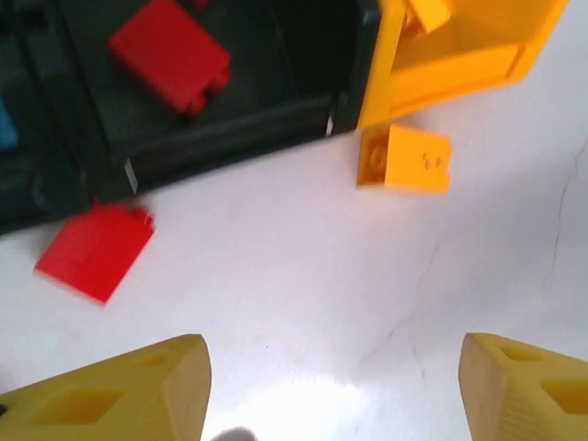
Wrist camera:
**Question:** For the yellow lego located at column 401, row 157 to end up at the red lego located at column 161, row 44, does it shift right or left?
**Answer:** Left

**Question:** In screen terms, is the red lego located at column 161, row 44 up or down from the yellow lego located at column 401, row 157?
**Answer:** Up

